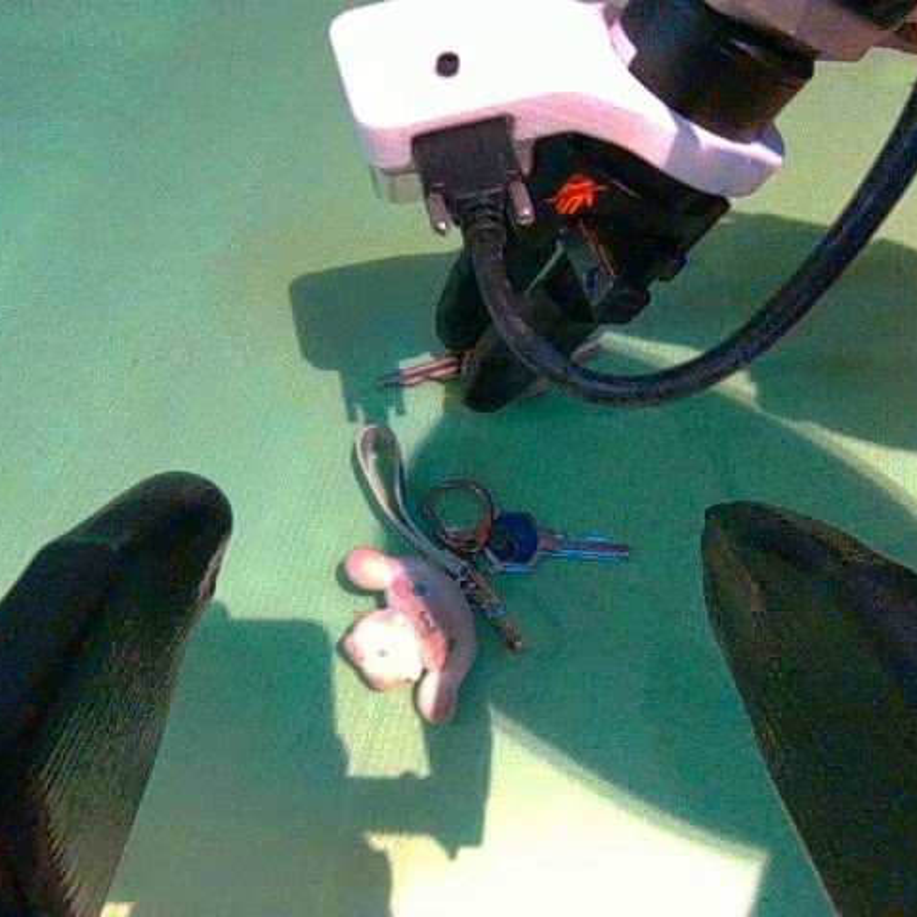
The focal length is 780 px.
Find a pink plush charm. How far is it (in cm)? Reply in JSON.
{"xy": [396, 639], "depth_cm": 22.1}
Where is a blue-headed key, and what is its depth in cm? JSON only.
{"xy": [516, 545], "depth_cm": 24.1}
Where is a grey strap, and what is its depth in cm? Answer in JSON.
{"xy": [379, 470], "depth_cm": 25.7}
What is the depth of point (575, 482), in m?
0.253
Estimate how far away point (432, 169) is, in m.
0.155
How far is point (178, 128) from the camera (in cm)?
35.8
